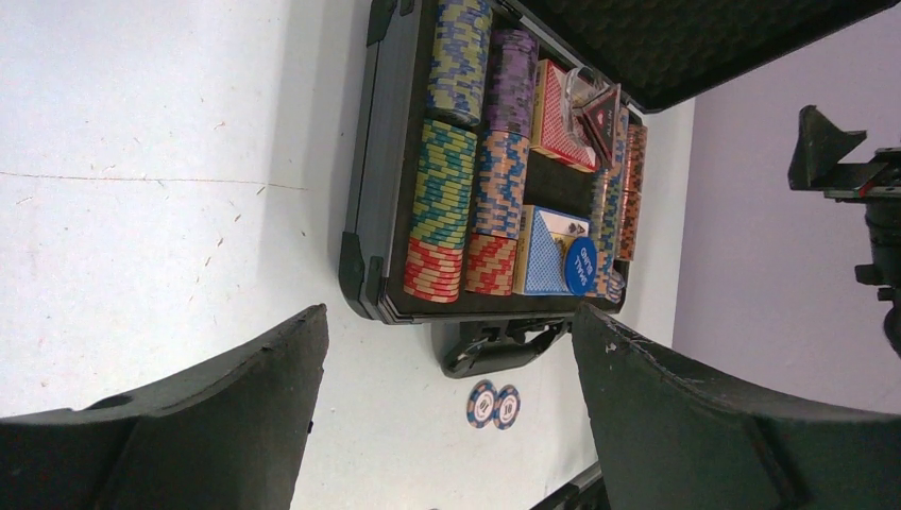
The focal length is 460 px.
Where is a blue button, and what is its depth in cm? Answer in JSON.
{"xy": [580, 266], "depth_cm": 37.2}
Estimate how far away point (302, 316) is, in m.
0.127
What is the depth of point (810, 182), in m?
0.442
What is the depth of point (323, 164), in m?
0.271
